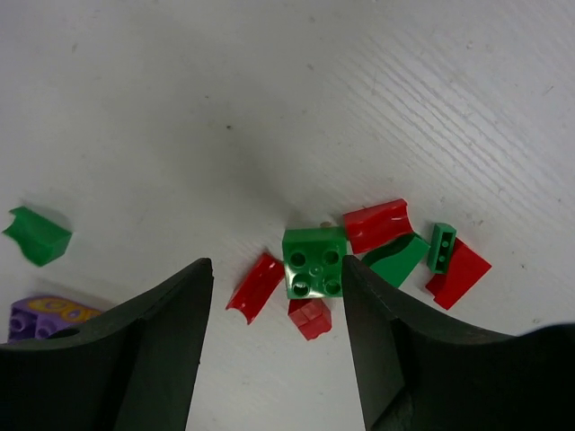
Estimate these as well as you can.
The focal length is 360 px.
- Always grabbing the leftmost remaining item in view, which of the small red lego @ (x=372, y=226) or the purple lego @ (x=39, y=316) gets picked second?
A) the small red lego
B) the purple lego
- A)
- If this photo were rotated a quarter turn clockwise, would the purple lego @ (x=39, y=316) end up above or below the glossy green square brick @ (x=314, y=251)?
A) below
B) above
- B)
